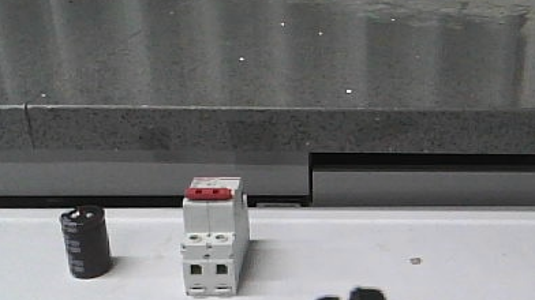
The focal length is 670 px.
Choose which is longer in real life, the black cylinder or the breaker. breaker
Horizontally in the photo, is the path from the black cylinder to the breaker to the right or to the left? right
